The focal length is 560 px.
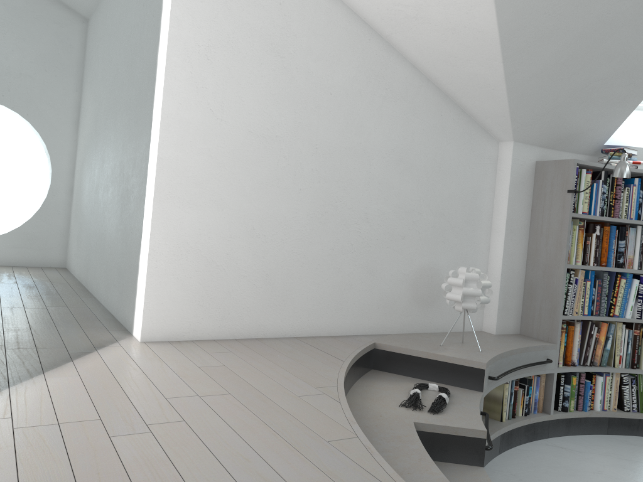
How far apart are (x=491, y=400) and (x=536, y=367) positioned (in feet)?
1.35

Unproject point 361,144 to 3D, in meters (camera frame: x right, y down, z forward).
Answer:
(0.26, -0.52, 3.67)

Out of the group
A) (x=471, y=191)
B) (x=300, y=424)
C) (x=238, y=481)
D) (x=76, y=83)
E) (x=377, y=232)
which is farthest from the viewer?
(x=76, y=83)

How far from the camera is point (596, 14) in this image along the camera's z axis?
10.4ft

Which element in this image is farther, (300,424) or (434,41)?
(434,41)

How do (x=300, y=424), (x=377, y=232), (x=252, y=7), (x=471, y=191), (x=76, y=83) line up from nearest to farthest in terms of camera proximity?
(x=300, y=424) < (x=252, y=7) < (x=377, y=232) < (x=471, y=191) < (x=76, y=83)

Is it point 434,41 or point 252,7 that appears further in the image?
point 434,41

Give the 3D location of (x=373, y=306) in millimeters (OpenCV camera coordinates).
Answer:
(352, 560, 3785)

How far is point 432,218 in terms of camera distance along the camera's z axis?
402cm

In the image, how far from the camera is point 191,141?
10.1 feet

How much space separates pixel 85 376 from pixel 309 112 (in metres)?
1.97

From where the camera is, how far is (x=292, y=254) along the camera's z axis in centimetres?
345

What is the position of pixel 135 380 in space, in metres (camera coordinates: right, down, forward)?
(-0.78, 0.66, 2.34)

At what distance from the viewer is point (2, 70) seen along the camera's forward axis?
5.48 meters

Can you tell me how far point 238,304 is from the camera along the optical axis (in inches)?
129

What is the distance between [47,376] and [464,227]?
9.72 feet

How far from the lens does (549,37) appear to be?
3.28 m

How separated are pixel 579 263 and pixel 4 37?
564 cm

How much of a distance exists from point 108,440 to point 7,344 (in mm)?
1309

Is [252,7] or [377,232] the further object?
[377,232]

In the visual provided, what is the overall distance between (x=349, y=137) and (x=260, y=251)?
37.4 inches

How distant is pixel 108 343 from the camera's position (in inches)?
114

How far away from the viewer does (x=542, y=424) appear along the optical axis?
4.03m
